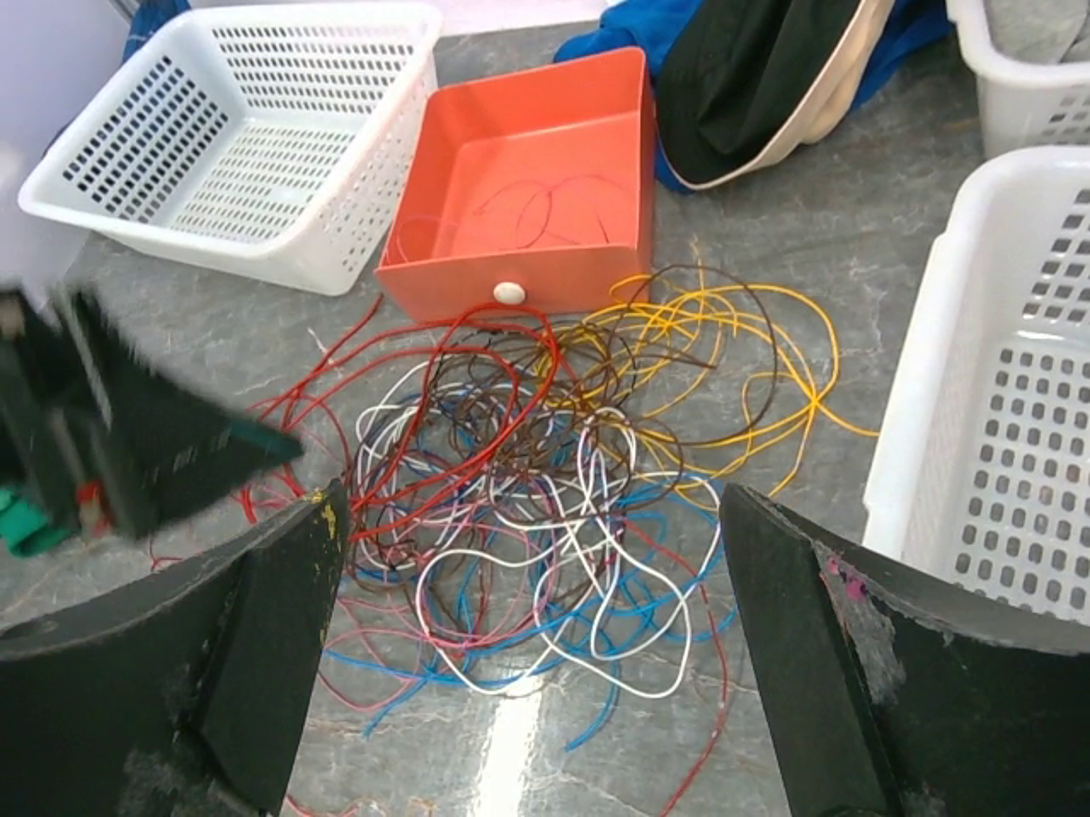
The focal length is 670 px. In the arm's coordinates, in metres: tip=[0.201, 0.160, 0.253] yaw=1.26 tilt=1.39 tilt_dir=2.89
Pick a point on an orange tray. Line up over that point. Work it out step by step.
Orange tray: pixel (528, 203)
Where the gripper would land: (673, 665)
Error right in the image ≈ -0.079 m
Error up in the image ≈ 0.356 m
Image right, in the arm's axes = (cos(yaw), sin(yaw)) = (cos(1.26), sin(1.26)) = (0.306, 0.952)
Image up, in the arm's axes = (-sin(yaw), cos(yaw)) = (-0.952, 0.306)
Move = error right · image right + error up · image up = -0.079 · (0.306, 0.952) + 0.356 · (-0.952, 0.306) = (-0.363, 0.034) m
Target = tip + move = (0.201, 0.160) + (-0.363, 0.034) = (-0.162, 0.194) m
Distance to move = √((-0.363)² + 0.034²) = 0.365 m
Lined up to begin with (within 0.02 m)? 0.365 ≥ 0.02, so no
